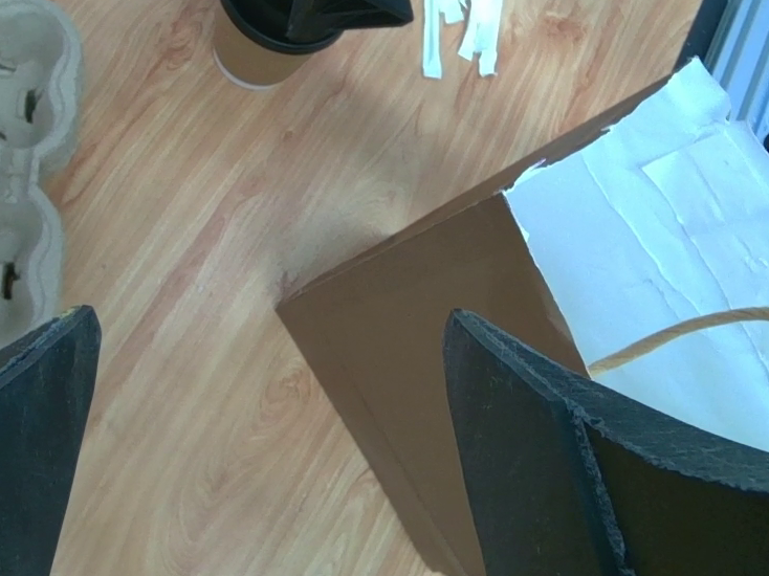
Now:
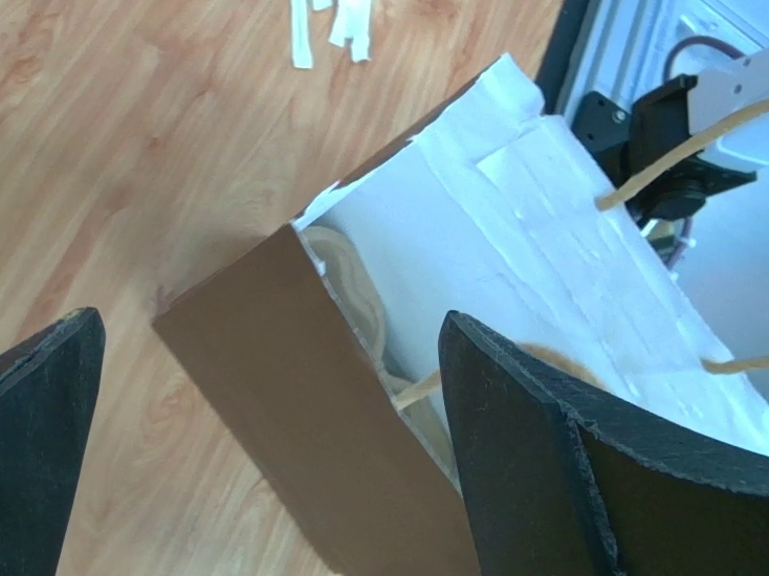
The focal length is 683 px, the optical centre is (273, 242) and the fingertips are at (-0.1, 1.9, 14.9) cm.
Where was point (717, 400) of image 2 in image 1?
out of view
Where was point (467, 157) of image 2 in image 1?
[633, 160]
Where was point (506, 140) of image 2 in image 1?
[680, 144]
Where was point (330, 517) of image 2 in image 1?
[433, 515]
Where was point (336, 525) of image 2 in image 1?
[439, 523]
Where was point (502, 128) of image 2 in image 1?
[678, 132]
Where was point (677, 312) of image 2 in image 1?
out of view
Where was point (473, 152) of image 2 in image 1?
[640, 155]
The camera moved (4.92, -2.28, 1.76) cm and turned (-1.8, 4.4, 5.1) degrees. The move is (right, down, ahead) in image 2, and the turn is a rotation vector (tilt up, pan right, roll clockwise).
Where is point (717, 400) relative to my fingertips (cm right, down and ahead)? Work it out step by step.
In image 1: out of view, so can't triangulate
Depth by eye: about 26.5 cm
Right of the camera: about 17.4 cm
Down from the camera: about 6.2 cm
From the fingertips = (right, down, depth) - fingertips = (17.4, 6.2, 26.5) - (-0.1, 1.9, 14.9) = (17.5, 4.3, 11.6) cm
Between the fingers? no
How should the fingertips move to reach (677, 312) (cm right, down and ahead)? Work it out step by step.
In image 1: out of view, so can't triangulate
Depth by eye: about 25.8 cm
Right of the camera = (x - centre x) * depth / focal length = (677 - 273) * 25.8 / 683 = 15.3 cm
Down from the camera = (y - centre y) * depth / focal length = (312 - 242) * 25.8 / 683 = 2.6 cm
From the fingertips = (right, down, depth) - fingertips = (15.3, 2.6, 25.8) - (-0.1, 1.9, 14.9) = (15.4, 0.7, 10.9) cm
Between the fingers? no
